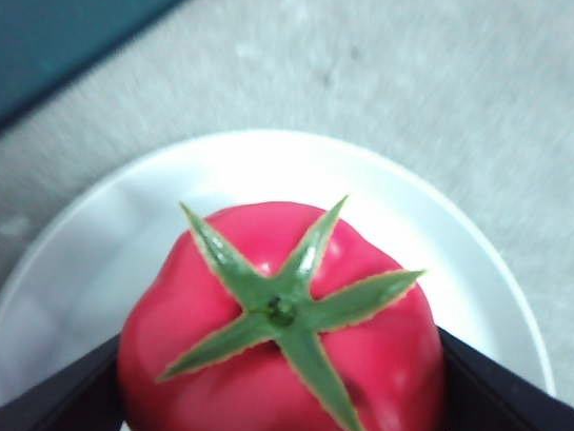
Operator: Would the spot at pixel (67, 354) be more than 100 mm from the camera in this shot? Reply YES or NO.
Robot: YES.
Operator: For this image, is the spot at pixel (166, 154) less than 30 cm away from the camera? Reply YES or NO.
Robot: YES.
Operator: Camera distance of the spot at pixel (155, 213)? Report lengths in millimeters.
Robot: The spot at pixel (155, 213) sits about 183 mm away.
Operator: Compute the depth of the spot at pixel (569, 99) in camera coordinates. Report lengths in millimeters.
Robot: The camera is 254 mm from the spot at pixel (569, 99).
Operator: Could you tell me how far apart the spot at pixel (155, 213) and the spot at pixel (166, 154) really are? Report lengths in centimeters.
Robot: About 2.3 cm, straight-line.
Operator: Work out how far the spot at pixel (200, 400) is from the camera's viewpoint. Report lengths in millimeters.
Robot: Around 97 mm.
